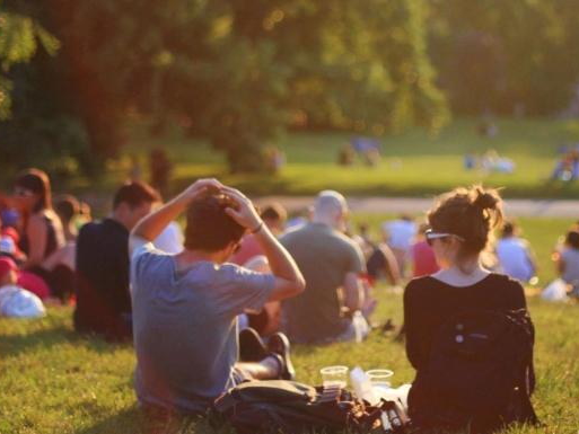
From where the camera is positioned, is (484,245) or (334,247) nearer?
(484,245)

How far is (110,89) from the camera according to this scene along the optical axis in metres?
31.8

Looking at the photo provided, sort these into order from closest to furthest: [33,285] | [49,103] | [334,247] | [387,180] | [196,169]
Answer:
1. [334,247]
2. [33,285]
3. [49,103]
4. [387,180]
5. [196,169]

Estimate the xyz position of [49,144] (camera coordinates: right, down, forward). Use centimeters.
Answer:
(-637, -192, 3020)

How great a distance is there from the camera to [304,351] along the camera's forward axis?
9501 millimetres

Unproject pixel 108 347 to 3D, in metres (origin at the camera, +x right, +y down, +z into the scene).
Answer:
(-1.49, 1.08, 9.34)

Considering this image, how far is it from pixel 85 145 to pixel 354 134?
136 feet

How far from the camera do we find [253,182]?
125 ft

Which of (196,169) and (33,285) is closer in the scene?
(33,285)

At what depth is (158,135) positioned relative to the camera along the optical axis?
3815 centimetres

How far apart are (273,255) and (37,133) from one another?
24.8 meters

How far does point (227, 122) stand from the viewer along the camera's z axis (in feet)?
112

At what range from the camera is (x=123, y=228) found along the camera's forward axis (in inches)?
373

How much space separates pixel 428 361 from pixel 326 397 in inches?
25.0

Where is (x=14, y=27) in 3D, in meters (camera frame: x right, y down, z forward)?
(-4.19, -2.90, 17.38)

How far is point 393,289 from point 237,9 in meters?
21.2

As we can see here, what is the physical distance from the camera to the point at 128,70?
1242 inches

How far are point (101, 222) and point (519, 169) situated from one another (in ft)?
124

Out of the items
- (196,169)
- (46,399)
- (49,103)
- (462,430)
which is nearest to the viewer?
(462,430)

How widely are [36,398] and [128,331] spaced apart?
204 centimetres

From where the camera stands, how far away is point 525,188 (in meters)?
35.4

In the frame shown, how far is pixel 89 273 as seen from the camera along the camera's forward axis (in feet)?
31.1

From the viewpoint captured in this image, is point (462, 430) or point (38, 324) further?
point (38, 324)
